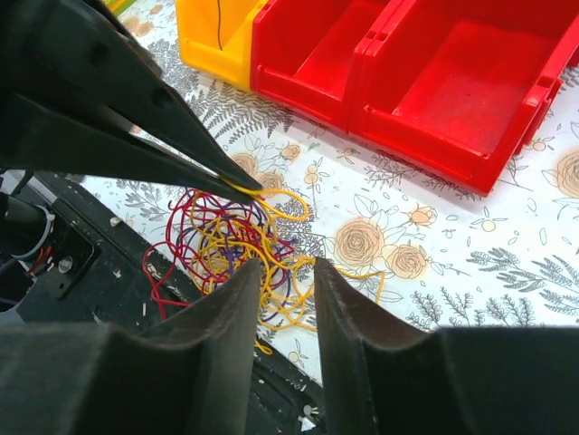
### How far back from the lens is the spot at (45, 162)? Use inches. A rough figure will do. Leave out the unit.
5

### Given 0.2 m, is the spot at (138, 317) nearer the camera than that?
nope

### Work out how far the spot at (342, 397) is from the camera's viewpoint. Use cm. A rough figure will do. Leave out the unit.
7

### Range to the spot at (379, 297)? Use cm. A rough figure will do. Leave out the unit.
27

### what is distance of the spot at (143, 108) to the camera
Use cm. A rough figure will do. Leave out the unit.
14

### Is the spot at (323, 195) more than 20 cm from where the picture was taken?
yep

